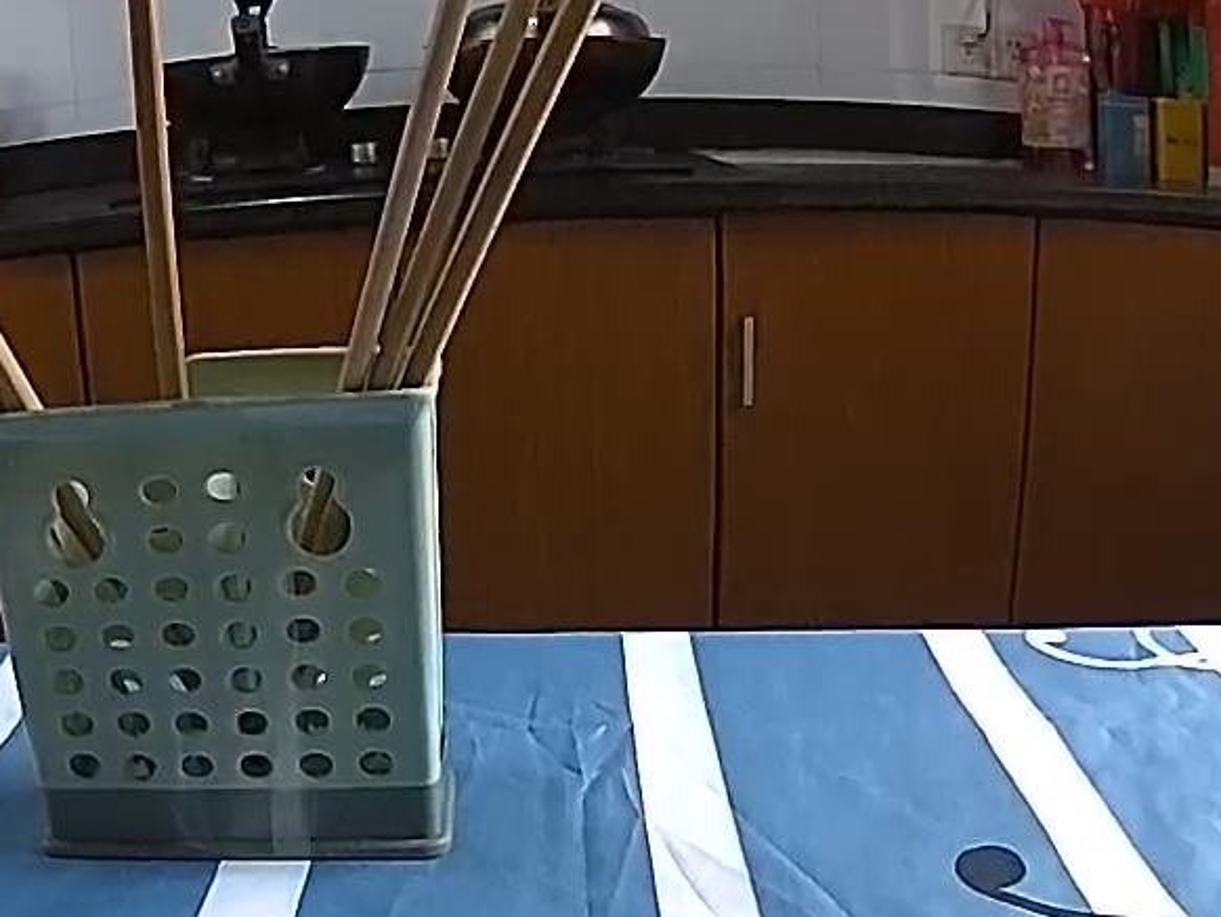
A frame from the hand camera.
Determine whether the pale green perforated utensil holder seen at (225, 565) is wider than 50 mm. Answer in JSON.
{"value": true}
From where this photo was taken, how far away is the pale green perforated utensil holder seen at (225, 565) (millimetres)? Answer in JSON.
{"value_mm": 356}
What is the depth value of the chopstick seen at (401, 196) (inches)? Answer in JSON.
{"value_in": 11.7}
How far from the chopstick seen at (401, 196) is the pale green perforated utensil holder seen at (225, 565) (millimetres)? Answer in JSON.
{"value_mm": 116}
